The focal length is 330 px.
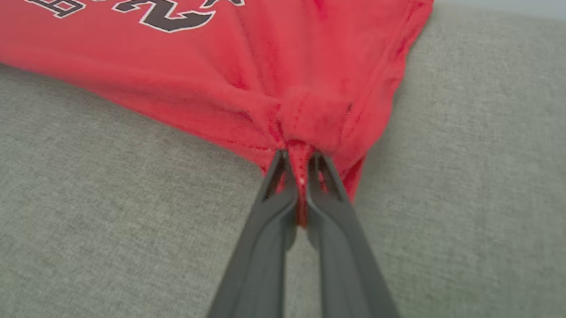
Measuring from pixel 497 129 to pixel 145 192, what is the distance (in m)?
0.183

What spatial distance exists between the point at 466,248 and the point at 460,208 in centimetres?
1.8

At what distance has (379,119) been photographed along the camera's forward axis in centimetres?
16.5

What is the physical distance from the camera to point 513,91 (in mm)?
186

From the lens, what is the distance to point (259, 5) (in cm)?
22.2

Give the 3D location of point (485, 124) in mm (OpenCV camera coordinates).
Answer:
(110, -19, 172)

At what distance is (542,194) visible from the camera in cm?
14.9

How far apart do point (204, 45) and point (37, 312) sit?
6.04 inches

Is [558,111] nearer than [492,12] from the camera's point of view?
Yes

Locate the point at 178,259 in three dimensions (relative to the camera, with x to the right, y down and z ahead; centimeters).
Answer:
(-4.4, 4.2, 14.3)

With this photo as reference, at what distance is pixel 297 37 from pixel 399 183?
0.343ft

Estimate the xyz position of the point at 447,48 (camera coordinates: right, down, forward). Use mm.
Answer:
(111, -75, 212)

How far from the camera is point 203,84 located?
15.1cm

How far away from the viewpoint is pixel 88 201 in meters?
0.161

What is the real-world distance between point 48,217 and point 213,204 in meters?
0.077

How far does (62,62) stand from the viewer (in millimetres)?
170

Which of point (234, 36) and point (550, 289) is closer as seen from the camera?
point (550, 289)

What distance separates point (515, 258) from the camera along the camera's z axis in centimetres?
13.4

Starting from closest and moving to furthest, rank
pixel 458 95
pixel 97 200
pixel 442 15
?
pixel 97 200, pixel 458 95, pixel 442 15

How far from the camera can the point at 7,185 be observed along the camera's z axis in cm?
16.9

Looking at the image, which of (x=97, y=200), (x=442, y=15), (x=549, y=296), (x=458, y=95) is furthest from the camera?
(x=442, y=15)

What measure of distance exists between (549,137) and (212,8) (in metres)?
0.225
